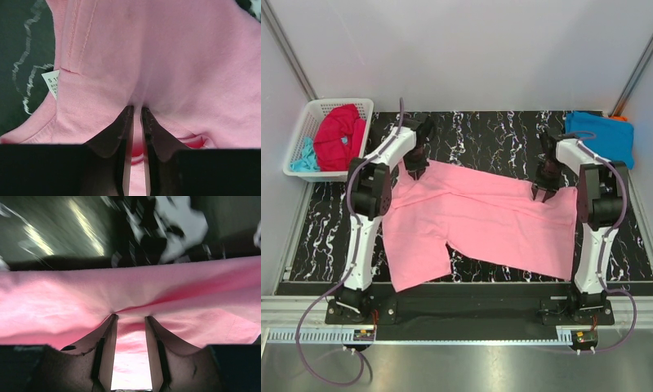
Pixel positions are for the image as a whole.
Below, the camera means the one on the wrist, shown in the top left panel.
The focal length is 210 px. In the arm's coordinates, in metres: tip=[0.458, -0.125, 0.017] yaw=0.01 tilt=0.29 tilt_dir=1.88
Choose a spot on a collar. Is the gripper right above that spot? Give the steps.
Collar: pixel (67, 36)
Going straight down, the gripper lands at: (137, 107)
Gap right in the image ≈ -0.044 m
Gap up in the image ≈ 0.052 m
Image right, in the arm's axes = (cos(yaw), sin(yaw)) = (cos(0.01), sin(0.01)) = (1.000, 0.010)
Image up, in the arm's axes = (-sin(yaw), cos(yaw)) = (-0.010, 1.000)
Move = gap right × image right + gap up × image up = -0.044 × (1.000, 0.010) + 0.052 × (-0.010, 1.000) = (-0.045, 0.052) m
New position = tip + move = (0.458, -0.125) + (-0.045, 0.052) = (0.413, -0.073) m
Length of the move = √((-0.045)² + 0.052²) = 0.069 m
Lined up (within 0.02 m)? 0.069 ≥ 0.02, so no
